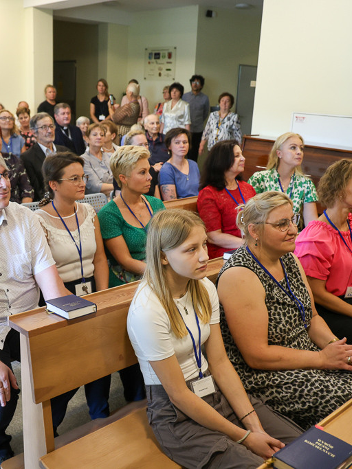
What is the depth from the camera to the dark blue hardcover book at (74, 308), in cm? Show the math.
Edges: (48, 311), (92, 302)
Physical span parallel to the image plane ~ 15.2 cm
Apparent span = sqrt((92 - 48)**2 + (311 - 302)**2) = 45 px
Focal length ~ 480 px
Depth = focal length * physical span / apparent span = 480 * 15.2 / 45 = 162.1 cm
